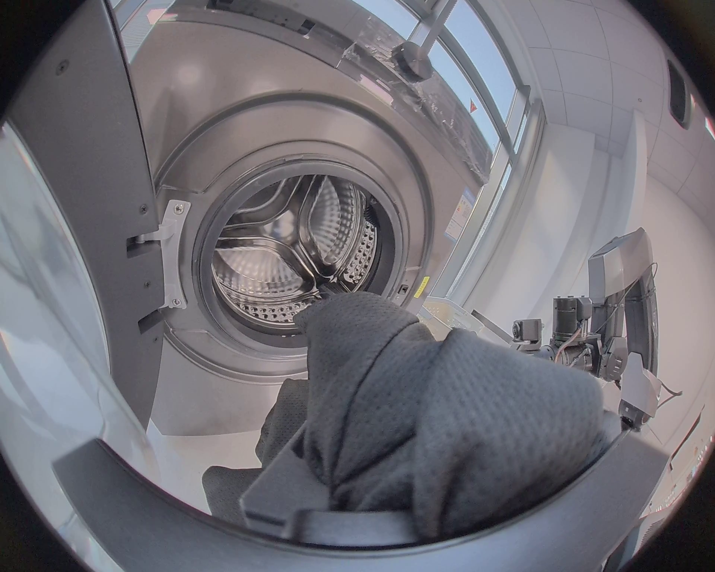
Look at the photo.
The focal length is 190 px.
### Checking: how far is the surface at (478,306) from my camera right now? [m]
Approx. 2.113 meters.

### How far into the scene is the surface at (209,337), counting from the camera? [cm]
Approx. 23.5 centimeters.

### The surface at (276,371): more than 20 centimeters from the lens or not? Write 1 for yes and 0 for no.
1

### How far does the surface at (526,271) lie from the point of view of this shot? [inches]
Approx. 68.4 inches.

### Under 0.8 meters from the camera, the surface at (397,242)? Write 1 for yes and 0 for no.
1

